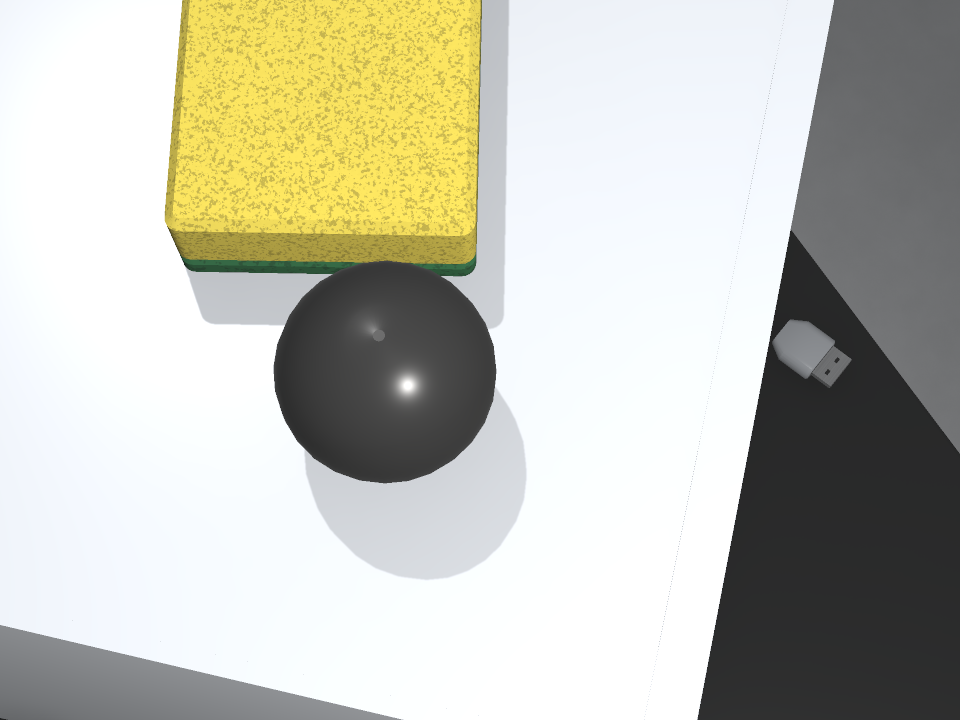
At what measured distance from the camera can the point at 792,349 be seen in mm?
675

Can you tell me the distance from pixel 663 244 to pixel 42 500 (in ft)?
0.453

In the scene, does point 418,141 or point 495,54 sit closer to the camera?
point 418,141

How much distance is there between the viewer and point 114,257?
370 mm

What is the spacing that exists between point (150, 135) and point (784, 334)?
356mm

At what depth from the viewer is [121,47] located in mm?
385

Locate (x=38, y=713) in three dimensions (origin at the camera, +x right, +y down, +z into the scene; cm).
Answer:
(-14.3, 11.4, 56.9)

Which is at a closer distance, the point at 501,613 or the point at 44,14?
the point at 501,613

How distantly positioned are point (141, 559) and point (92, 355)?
1.76 inches

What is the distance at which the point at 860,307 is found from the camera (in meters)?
1.350

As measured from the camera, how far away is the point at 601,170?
0.376m

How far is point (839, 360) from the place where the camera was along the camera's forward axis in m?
0.676

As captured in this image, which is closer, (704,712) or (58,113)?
(58,113)

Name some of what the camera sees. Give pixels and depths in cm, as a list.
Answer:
- plug (810, 352): 67.5 cm

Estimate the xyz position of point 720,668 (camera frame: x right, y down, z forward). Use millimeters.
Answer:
(88, 113, 645)

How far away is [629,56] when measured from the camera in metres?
0.384

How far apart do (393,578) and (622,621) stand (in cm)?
4.6

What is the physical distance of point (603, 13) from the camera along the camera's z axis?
1.272ft
